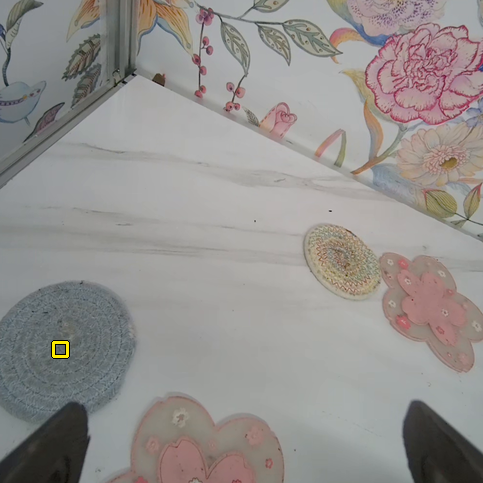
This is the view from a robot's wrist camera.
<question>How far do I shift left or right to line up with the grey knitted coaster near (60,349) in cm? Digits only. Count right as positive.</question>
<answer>-14.7</answer>
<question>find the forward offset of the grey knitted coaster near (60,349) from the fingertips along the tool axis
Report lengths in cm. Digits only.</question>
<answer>13.9</answer>
